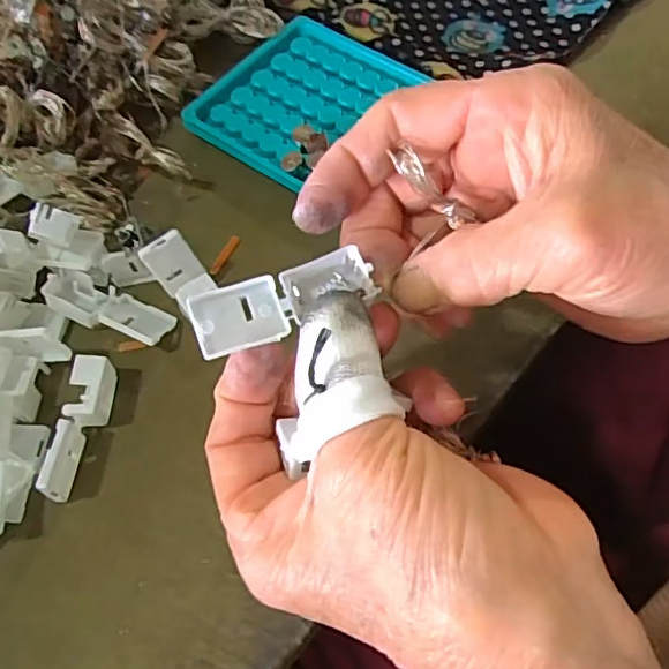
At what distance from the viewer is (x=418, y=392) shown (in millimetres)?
200

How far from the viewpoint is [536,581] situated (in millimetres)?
142

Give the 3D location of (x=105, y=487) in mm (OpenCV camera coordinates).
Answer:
(-88, 59, 246)

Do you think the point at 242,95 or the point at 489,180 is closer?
the point at 489,180

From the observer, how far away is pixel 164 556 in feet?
0.763

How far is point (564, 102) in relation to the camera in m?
0.172

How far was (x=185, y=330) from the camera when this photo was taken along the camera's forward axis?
27.6 cm

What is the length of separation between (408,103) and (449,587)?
133 mm

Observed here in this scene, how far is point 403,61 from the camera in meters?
0.337

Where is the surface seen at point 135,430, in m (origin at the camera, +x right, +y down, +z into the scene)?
(-0.080, 0.039, 0.257)

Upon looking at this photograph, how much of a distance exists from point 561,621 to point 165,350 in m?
0.188

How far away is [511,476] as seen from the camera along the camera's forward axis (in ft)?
0.567

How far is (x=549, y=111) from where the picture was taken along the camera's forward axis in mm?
173

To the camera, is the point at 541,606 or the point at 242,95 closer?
the point at 541,606

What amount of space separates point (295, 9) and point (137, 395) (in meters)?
0.237

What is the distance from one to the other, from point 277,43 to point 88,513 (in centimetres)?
25.6

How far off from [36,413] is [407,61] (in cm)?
24.8

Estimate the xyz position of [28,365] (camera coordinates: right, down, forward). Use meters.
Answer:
(-0.125, 0.012, 0.261)

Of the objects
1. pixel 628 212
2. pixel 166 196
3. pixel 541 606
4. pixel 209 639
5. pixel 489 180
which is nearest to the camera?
pixel 541 606

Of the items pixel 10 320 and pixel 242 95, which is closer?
pixel 10 320

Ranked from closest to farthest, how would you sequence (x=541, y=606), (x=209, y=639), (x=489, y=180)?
(x=541, y=606), (x=489, y=180), (x=209, y=639)

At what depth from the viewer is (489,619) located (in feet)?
0.455

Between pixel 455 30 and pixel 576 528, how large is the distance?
28.8 cm
